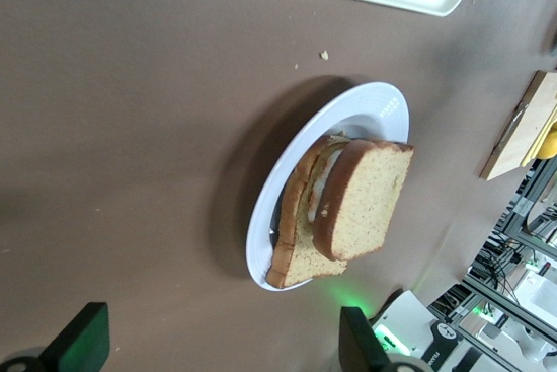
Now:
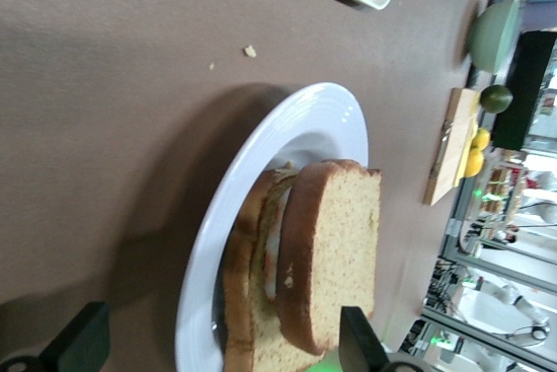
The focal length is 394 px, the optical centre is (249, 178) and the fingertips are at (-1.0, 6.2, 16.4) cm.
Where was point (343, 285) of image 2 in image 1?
[361, 223]
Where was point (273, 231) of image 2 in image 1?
[320, 178]
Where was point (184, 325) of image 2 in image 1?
[254, 225]
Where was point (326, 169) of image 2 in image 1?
[365, 147]
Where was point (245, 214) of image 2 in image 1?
[303, 163]
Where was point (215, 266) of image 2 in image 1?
[277, 193]
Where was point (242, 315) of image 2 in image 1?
[290, 227]
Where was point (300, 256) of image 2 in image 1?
[334, 199]
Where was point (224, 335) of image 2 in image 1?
[276, 238]
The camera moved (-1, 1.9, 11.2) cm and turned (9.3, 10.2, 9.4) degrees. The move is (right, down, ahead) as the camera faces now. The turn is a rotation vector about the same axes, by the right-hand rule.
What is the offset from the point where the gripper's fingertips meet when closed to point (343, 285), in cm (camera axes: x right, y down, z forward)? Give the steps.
Same point in image 1: (361, 223)
Lens distortion: small
Corrected for the turn = (361, 223) rotated by (-9.3, -10.2, -9.4) degrees = (301, 273)
Shift in x = 301 - 343 = -42 px
Pixels from centre = 301 - 249 = 52 px
Depth = (focal length · move right - pixels from centre · move ahead) / shift = (394 · (-1) - 52 · 11.2) / (-42) = (-394 - 582.4) / (-42) = -976.4 / (-42) = 23.2 cm
Right of the camera = (x - centre x) · depth / focal length = (343 - 249) · 23.2 / 394 = 5.5 cm
Down from the camera = (y - centre y) · depth / focal length = (285 - 178) · 23.2 / 394 = 6.3 cm
Offset = (right, down, depth) - fingertips = (5.5, 6.3, 23.2) - (-1.0, 6.2, 16.4) = (6.5, 0.1, 6.8) cm
Would the fingertips close on that exact spot? no
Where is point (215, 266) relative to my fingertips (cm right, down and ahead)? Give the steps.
Same point in image 1: (277, 193)
Lens distortion: small
Corrected for the turn = (277, 193) rotated by (-9.3, -10.2, -9.4) degrees = (214, 259)
Shift in y = 259 - 266 = -7 px, too small to triangulate
Estimated depth ≈ 19.0 cm
Right of the camera = (x - centre x) · depth / focal length = (215 - 249) · 19.0 / 394 = -1.6 cm
Down from the camera = (y - centre y) · depth / focal length = (266 - 178) · 19.0 / 394 = 4.2 cm
Offset = (right, down, depth) - fingertips = (-1.6, 4.2, 19.0) - (-1.0, 6.2, 16.4) = (-0.6, -2.0, 2.6) cm
Would the fingertips close on that exact spot? no
